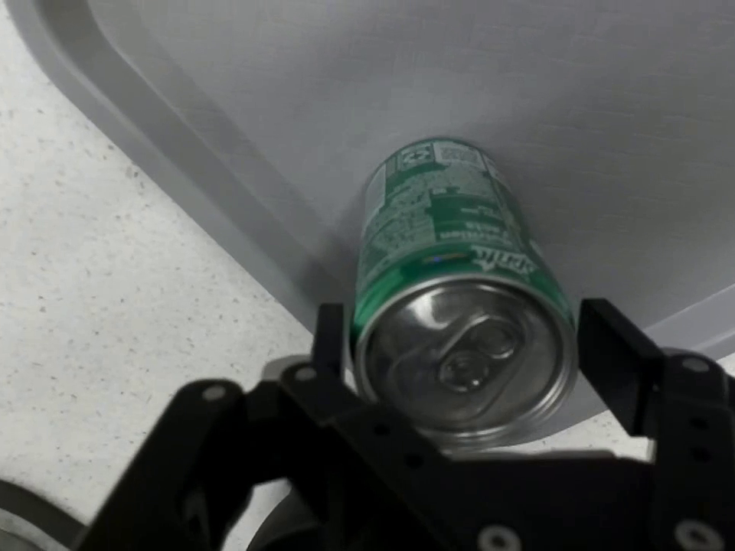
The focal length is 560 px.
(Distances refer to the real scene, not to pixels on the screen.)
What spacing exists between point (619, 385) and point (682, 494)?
0.065 metres

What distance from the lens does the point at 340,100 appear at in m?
0.206

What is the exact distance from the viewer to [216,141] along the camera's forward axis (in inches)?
8.51

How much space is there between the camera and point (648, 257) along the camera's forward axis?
0.237 metres

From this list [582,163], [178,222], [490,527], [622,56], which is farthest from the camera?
[178,222]

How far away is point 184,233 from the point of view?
241 millimetres

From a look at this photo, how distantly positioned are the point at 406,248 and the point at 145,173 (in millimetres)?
117

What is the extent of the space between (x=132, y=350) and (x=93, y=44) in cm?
14.7

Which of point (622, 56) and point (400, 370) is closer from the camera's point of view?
point (400, 370)

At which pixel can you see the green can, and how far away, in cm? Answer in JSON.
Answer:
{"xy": [457, 263], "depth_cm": 13.2}

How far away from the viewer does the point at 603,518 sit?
0.081 meters

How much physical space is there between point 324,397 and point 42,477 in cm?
30.6

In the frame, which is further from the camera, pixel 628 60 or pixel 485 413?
pixel 628 60

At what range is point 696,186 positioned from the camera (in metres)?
0.220

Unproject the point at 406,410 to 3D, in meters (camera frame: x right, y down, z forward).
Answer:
(0.010, 0.036, 0.148)

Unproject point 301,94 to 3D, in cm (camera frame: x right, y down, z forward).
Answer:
(-2.5, -6.7, 20.6)

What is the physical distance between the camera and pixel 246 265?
22.7 cm

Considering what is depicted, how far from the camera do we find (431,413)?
14.8 cm
